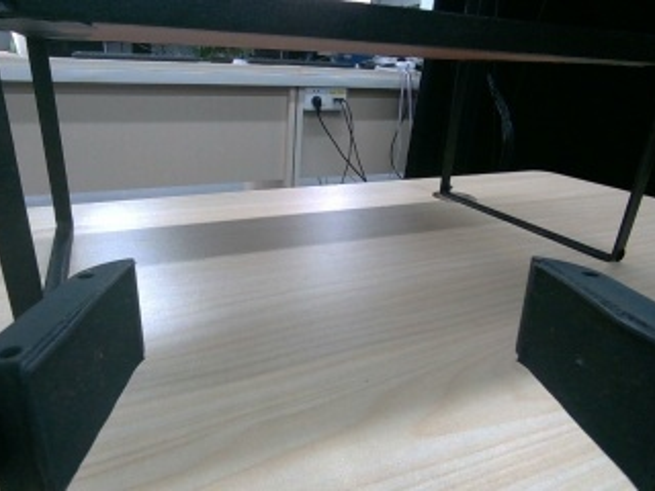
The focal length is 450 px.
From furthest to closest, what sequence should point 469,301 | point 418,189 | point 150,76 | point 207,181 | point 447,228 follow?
point 207,181, point 150,76, point 418,189, point 447,228, point 469,301

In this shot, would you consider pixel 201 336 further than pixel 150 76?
No

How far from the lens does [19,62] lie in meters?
1.09

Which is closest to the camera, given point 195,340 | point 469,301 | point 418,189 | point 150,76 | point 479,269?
point 195,340

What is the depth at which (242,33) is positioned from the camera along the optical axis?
192 millimetres

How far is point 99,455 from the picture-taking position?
0.16m

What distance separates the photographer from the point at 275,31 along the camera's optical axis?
196mm

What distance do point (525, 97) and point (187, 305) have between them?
1240 mm

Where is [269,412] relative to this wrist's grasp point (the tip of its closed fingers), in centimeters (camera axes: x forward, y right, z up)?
(7.6, -2.6, -6.4)

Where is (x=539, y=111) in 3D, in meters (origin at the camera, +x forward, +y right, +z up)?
(1.212, 0.556, 0.354)

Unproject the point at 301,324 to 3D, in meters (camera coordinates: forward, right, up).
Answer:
(0.258, -0.015, -0.046)

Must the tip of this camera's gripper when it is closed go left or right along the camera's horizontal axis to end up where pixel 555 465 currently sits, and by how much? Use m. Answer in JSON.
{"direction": "right", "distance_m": 0.087}

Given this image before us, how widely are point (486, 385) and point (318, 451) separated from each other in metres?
0.09

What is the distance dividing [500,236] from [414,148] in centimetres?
115.7

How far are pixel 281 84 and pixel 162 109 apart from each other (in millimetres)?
383

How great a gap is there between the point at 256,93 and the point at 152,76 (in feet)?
1.06

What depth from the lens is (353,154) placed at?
167.5 cm

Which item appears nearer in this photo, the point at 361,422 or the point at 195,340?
the point at 361,422

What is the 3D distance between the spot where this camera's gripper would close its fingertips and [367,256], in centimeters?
24.6

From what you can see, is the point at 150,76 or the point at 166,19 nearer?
the point at 166,19

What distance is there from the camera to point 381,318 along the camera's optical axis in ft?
0.89

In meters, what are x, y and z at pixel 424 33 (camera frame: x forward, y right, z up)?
(0.231, 0.049, 0.108)

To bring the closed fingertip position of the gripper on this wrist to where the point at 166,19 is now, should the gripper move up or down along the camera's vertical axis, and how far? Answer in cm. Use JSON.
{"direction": "up", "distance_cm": 10.0}

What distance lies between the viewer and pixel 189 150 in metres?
1.35

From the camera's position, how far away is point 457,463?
17.4cm

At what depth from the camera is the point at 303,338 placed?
0.800ft

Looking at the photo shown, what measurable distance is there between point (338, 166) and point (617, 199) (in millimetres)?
1145
